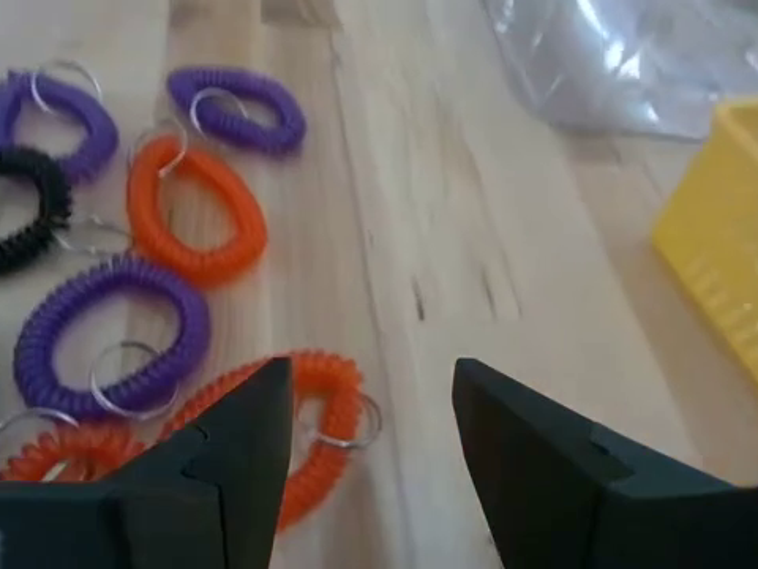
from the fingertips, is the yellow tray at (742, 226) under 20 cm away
yes
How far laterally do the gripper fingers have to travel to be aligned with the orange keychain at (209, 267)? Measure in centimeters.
I'd say 5 cm to the left.
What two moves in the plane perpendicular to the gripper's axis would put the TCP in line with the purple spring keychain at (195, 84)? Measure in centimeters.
You'd move 6 cm to the left and 6 cm up.
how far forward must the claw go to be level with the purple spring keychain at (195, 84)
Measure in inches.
Close to 5 in.
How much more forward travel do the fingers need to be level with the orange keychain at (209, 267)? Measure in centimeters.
Estimated 6 cm.
